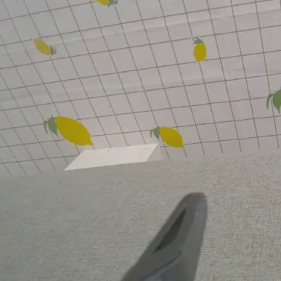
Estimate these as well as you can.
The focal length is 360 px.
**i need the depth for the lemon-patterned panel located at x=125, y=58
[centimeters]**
87cm.

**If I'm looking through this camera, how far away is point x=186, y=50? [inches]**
32in.

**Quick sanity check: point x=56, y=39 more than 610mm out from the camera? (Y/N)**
Y.

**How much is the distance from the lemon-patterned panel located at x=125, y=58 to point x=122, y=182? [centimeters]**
57cm.

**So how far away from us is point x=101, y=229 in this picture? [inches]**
11in.

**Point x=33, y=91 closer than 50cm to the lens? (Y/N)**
N.

